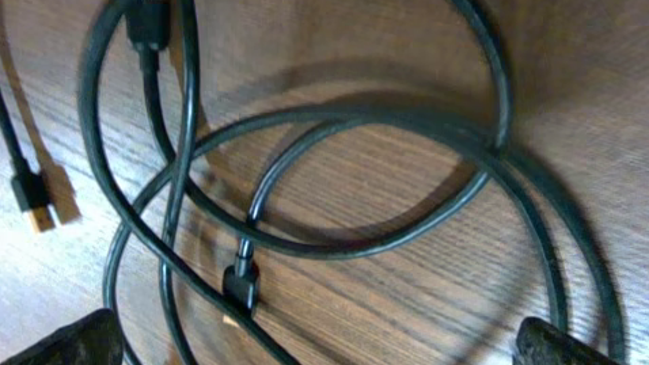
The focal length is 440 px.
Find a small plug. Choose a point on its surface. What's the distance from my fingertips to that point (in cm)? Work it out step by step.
Where the fingertips would meet: at (321, 343), depth ≈ 9.5 cm
Small plug: at (29, 183), depth ≈ 22.4 cm
Ahead = object depth − fingertip depth = 22.4 − 9.5 = 12.9 cm
Right of the fingertips ≈ -15.0 cm
Down from the fingertips ≈ -3.4 cm
Total distance = √(ahead² + right² + down²) = √(12.9² + (-15.0)² + (-3.4)²) = 20.1 cm
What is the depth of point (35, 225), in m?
0.229
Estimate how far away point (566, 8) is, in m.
0.122
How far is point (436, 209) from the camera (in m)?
0.149
